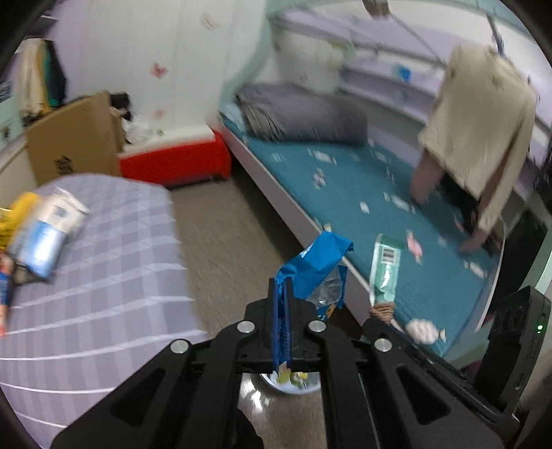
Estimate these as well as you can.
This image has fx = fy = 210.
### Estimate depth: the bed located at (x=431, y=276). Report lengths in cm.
Estimated at 57 cm.

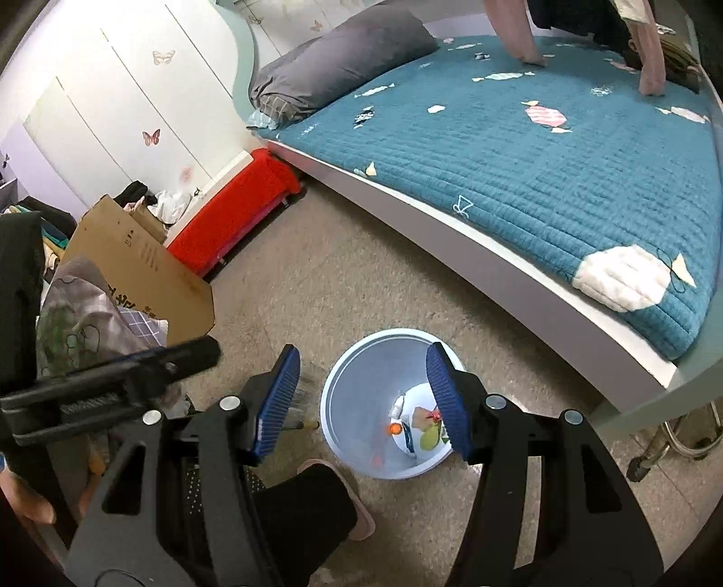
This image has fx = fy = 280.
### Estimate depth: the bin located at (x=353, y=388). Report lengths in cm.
Estimated at 51 cm.

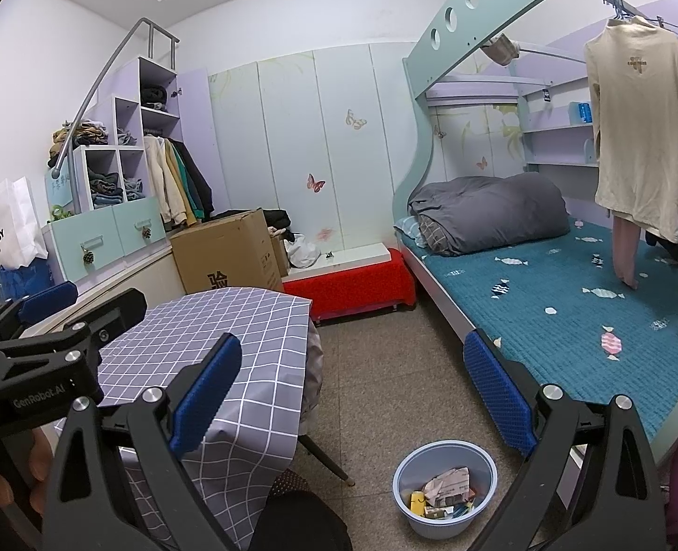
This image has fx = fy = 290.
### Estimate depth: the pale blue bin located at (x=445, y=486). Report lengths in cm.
Estimated at 61 cm.

